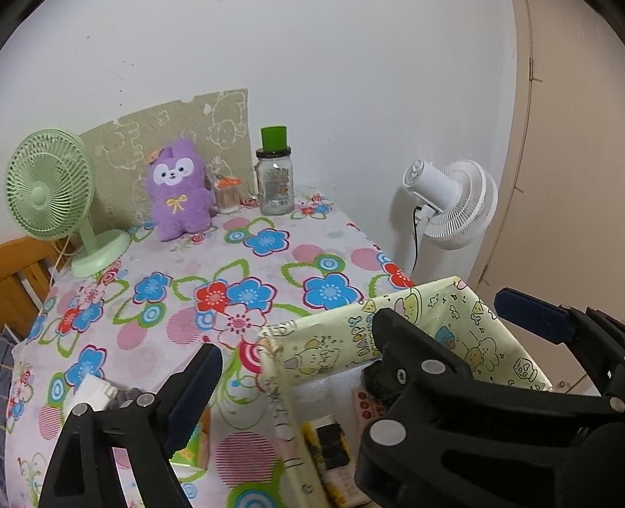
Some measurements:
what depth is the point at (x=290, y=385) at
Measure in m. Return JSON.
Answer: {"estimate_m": 0.219}
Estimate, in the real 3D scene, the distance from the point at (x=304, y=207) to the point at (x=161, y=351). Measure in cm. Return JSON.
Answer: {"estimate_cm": 42.3}
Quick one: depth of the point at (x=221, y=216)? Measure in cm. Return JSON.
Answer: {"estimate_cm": 55.5}
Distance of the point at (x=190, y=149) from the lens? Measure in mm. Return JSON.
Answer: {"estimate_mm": 497}
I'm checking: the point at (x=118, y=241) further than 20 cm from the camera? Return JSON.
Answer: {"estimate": true}
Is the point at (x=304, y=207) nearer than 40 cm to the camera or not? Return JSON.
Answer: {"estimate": false}
